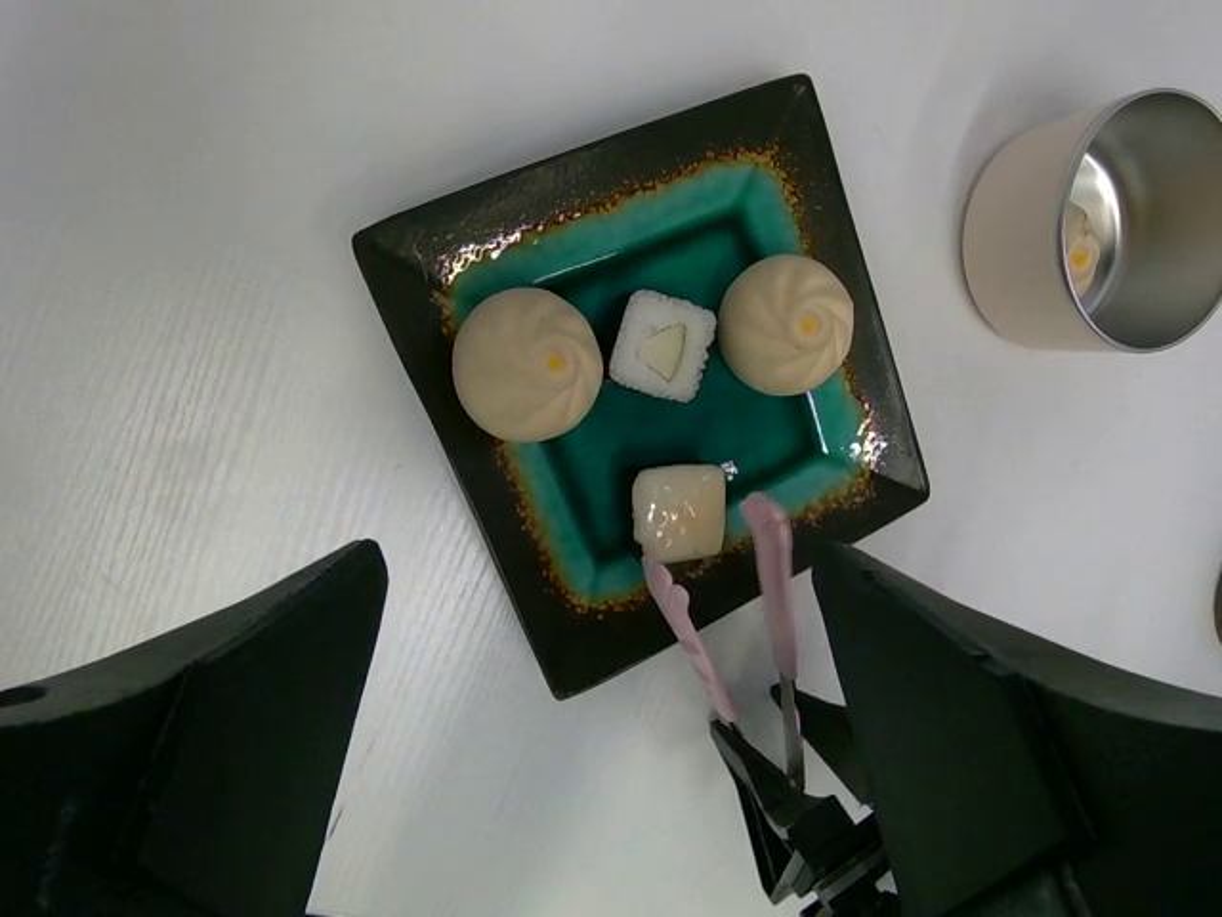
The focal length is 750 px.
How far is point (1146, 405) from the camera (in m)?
0.43
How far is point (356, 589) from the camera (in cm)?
13.2
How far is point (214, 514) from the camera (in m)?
0.28
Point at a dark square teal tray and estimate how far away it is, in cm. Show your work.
Position in the image: (669, 205)
Endpoints: (576, 152), (757, 583)
Span in pixels = sqrt((757 - 576)^2 + (583 - 152)^2) = 467 px
Physical span: about 20.1 cm
Distance from the camera = focal length * physical span / span in pixels = 750 * 20.1 / 467 = 32.3 cm
